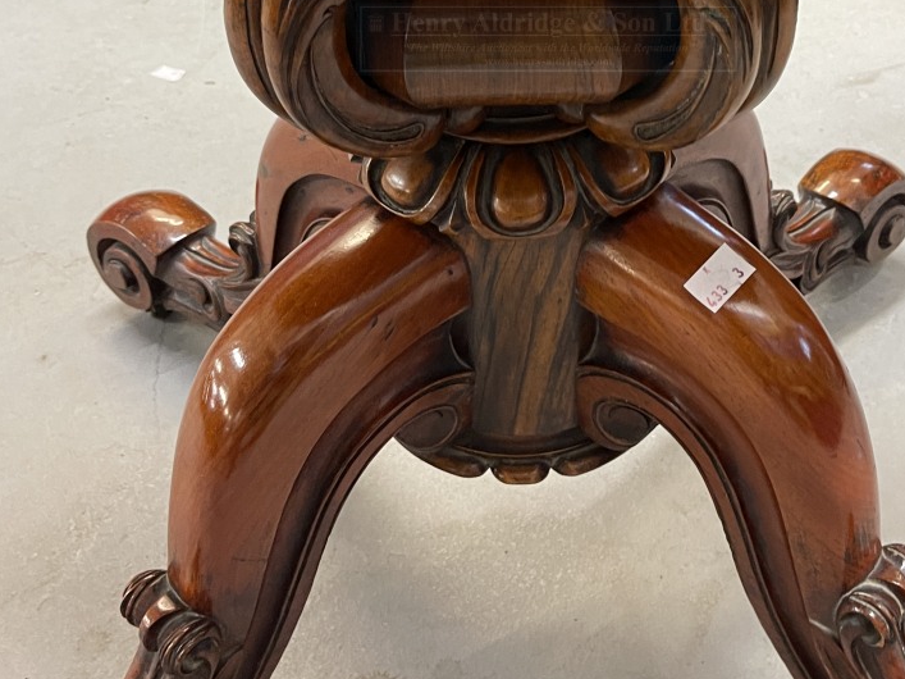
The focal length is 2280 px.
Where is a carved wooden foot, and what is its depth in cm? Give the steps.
Position in the image: (190, 251)
Endpoints: (109, 285), (353, 169)
Apparent size = √((353 - 109)² + (285 - 169)²) = 270 px
Real size ≈ 20.3 cm
Distance = focal length · real size / apparent size = 2280 · 20.3 / 270 = 171.4 cm
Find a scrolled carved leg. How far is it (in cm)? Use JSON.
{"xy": [839, 217], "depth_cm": 175.9}
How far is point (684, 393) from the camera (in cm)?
137.0
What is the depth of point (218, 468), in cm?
133.8
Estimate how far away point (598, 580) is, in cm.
156.1
